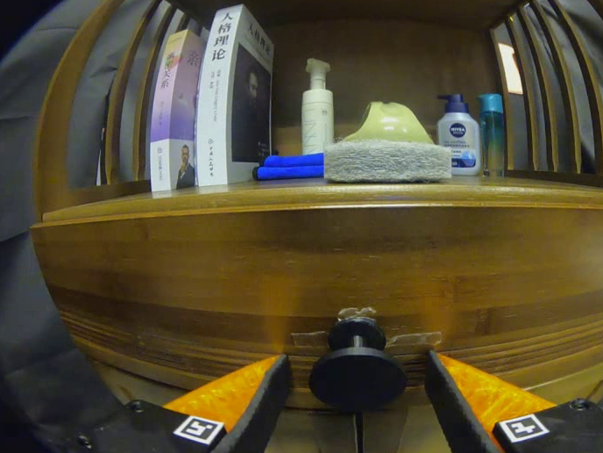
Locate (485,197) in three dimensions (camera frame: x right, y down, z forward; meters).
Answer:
(0.080, -0.016, 0.108)

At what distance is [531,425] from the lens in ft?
0.139

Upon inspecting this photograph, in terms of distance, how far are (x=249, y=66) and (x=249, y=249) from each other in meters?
0.307

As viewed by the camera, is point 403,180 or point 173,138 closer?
point 403,180

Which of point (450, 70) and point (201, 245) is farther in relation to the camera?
point (450, 70)

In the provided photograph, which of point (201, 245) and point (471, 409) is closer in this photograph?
point (471, 409)

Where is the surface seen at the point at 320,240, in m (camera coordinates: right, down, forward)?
(0.008, 0.007, 0.126)

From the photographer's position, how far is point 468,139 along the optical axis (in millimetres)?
332

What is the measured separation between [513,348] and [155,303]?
0.218 metres

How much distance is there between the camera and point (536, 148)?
0.296 metres

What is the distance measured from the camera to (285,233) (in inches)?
5.05

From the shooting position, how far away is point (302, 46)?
43.7cm

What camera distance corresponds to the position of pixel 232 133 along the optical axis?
0.291 metres

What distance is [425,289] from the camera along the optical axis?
12.1 cm

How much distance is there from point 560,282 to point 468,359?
7.3 centimetres

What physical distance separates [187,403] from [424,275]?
4.82 inches

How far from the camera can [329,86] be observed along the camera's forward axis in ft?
1.465

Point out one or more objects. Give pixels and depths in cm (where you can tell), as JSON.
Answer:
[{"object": "wooden countertop", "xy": [355, 197], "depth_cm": 12.1}, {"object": "round black drawer knob", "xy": [357, 370]}, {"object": "grey sponge", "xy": [388, 161], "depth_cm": 13.0}]
